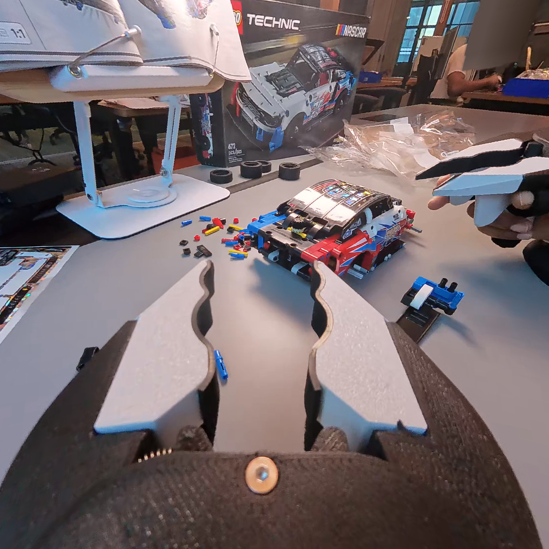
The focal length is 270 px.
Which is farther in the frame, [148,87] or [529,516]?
[148,87]

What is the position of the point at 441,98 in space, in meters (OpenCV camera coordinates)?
(1.432, -1.513, 2.509)

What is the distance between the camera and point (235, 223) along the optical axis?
0.387 m

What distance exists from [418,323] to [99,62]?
38.6 cm

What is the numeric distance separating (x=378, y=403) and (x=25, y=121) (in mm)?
1777

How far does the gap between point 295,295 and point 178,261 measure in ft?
0.453

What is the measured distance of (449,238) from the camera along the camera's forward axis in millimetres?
386

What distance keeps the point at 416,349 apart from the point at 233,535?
0.221 feet

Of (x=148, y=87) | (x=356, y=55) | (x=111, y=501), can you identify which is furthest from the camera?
(x=356, y=55)

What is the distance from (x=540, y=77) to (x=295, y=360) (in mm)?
3107

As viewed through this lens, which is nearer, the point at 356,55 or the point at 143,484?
the point at 143,484

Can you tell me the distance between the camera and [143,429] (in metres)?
0.058

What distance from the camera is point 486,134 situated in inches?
35.15

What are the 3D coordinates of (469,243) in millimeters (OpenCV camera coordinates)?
(258, -39, 378)

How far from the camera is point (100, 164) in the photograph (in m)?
2.198

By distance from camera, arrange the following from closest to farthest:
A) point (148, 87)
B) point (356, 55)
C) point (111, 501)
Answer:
1. point (111, 501)
2. point (148, 87)
3. point (356, 55)

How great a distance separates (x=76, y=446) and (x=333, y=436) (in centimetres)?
5.5

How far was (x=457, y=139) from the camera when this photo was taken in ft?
2.024

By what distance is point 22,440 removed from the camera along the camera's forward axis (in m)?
0.148

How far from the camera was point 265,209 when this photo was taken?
43.1 centimetres

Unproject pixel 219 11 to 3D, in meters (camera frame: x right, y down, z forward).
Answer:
(-0.086, -0.401, 0.438)

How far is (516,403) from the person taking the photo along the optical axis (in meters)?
0.192
